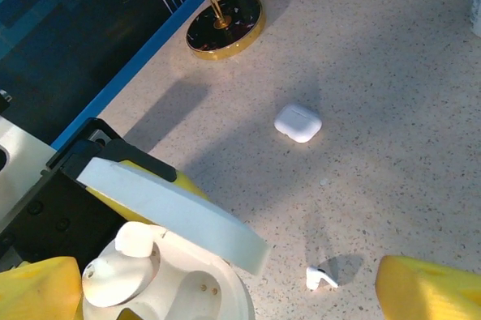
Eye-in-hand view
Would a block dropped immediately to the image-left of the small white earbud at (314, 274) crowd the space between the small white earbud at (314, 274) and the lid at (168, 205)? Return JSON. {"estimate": "yes"}
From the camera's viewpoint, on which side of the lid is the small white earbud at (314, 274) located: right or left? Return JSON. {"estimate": "right"}
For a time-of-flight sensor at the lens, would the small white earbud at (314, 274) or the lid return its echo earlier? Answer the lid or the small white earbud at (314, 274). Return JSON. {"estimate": "the lid"}
